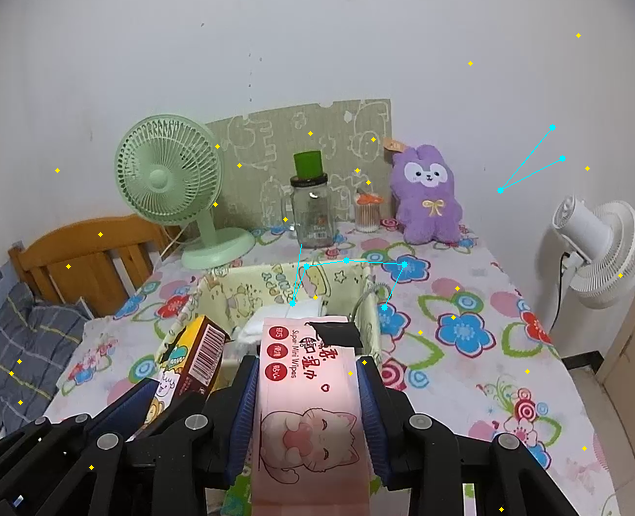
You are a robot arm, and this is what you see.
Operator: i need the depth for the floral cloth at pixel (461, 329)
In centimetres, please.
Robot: 34.6
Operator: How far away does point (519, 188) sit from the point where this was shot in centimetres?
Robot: 63.0
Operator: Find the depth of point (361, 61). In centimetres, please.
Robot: 54.1
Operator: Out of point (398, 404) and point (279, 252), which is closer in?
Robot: point (398, 404)
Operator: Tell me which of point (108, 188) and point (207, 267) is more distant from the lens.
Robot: point (108, 188)
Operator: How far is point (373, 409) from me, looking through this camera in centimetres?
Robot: 8.2
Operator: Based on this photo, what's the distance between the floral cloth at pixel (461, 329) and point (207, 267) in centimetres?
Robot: 47.6
